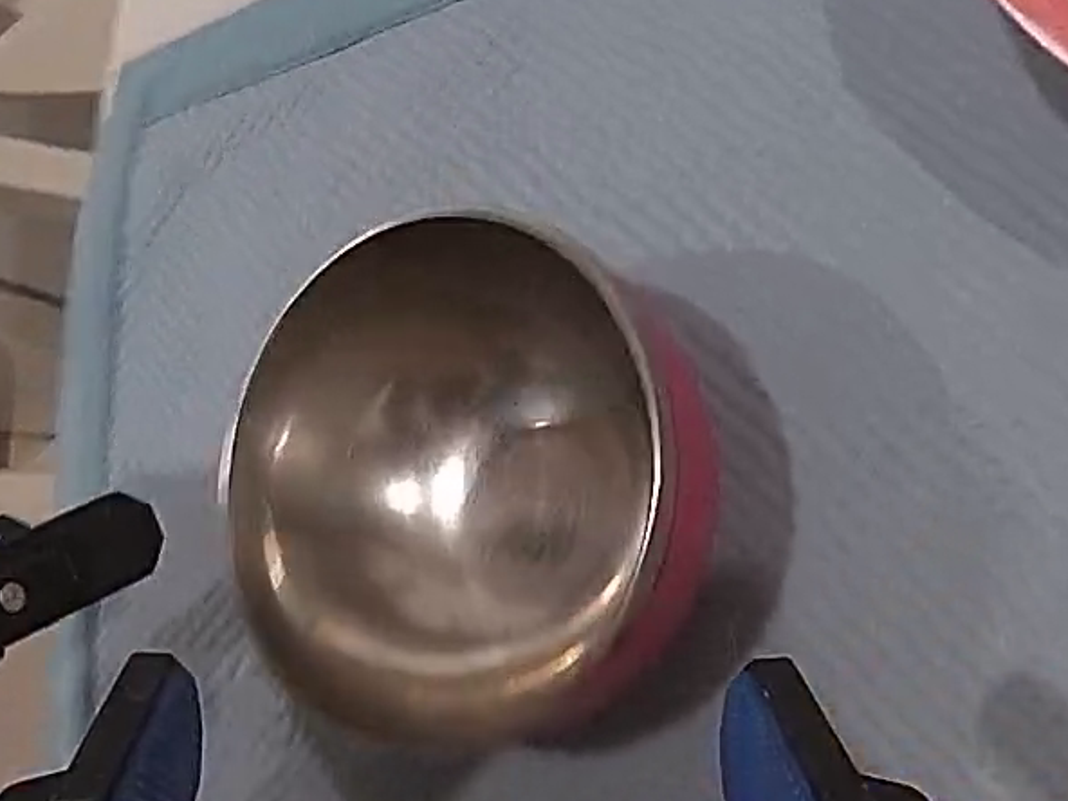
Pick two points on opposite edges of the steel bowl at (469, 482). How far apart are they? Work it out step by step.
Real size ≈ 10.7 cm
Edges: (431, 216), (502, 742)
Size in the image = √((502 - 431)² + (742 - 216)²) = 531 px
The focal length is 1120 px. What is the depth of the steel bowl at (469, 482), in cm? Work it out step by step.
Distance = focal length · real size / size in the image = 1120 · 10.7 / 531 = 22.6 cm
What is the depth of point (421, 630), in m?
0.235
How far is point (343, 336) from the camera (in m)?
0.249
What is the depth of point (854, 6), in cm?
23.4
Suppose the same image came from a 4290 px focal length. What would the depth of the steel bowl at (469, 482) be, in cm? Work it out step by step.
Distance = focal length · real size / size in the image = 4290 · 10.7 / 531 = 86.4 cm
